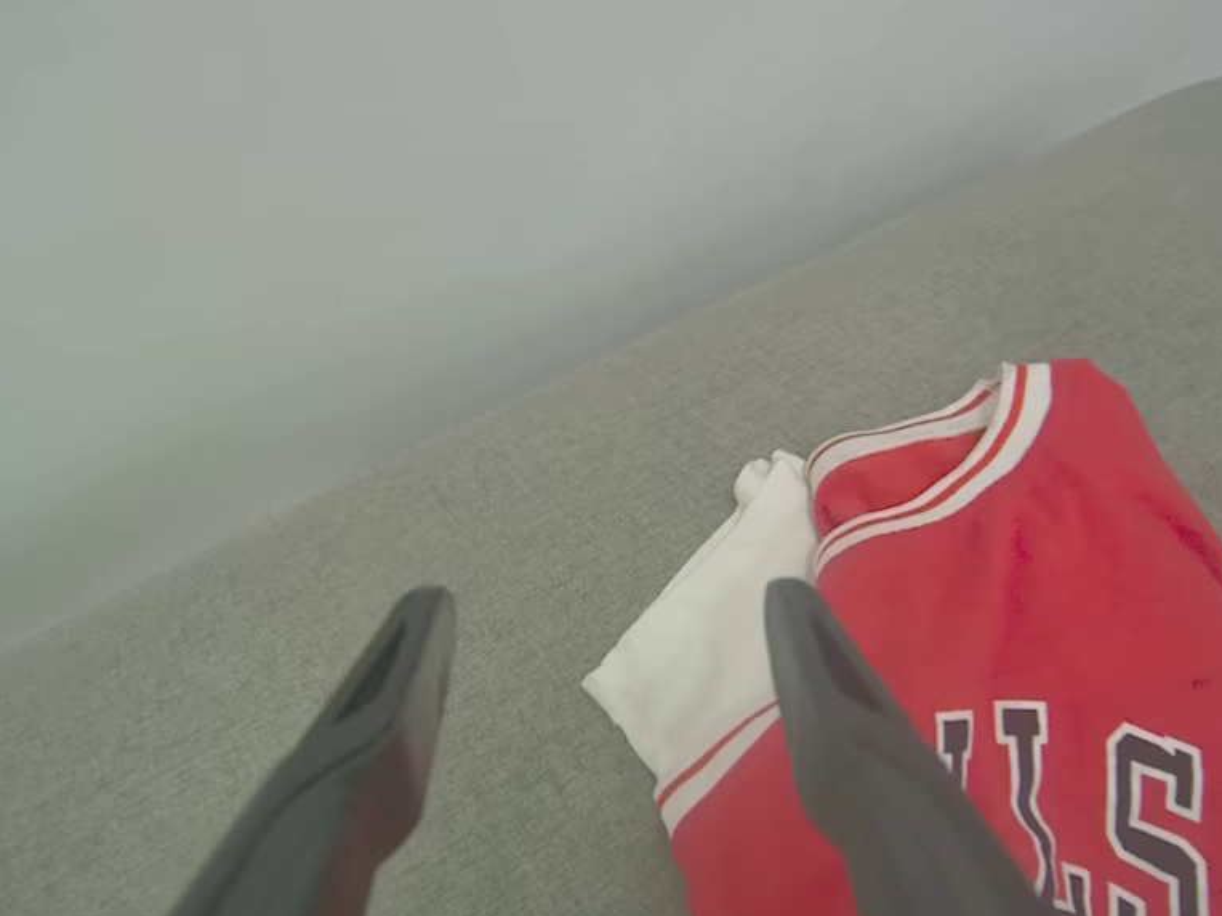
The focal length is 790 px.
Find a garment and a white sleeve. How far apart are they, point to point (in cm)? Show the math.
Garment: at (1017, 566), depth ≈ 22.6 cm
White sleeve: at (684, 678), depth ≈ 25.8 cm
Offset across the image ≈ 10.2 cm
Depth offset = 25.8 - 22.6 = 3.2 cm
Total distance = √(offset across the image² + depth offset²) = √(10.2² + 3.2²) = 10.7 cm
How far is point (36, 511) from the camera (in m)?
0.395
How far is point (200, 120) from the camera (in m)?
0.307
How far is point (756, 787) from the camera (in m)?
0.211
